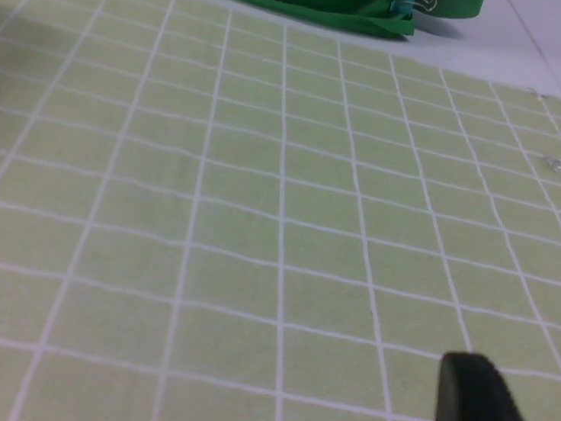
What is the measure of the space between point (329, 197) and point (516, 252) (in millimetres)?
127

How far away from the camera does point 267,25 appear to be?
60.2 cm

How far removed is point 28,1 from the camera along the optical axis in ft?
1.644

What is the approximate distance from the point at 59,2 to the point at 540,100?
43.3 centimetres

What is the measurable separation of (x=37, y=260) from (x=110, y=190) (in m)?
0.062

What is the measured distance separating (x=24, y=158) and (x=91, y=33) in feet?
0.512

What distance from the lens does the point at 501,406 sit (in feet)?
0.305

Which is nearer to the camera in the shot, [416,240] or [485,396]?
[485,396]

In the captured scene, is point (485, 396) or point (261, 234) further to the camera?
point (261, 234)

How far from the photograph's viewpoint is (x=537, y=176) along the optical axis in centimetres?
52.9

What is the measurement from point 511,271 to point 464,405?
0.342 metres

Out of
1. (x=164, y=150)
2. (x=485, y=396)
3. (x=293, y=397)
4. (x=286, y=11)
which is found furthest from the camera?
(x=286, y=11)

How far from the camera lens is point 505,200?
0.486m

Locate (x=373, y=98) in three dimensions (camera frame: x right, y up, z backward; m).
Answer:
(0.074, 0.089, -0.548)

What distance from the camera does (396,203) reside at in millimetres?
432

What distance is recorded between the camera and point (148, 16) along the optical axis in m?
0.542

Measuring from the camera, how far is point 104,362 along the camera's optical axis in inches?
11.01

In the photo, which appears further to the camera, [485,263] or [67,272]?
[485,263]

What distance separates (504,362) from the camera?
1.146 feet

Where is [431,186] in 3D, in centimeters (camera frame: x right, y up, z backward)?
(10.3, 1.6, -46.6)

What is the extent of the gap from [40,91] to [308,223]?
0.583ft

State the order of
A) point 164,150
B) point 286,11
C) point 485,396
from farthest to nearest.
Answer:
point 286,11 > point 164,150 > point 485,396

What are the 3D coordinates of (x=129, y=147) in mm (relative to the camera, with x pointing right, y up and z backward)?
(-85, 36, -394)
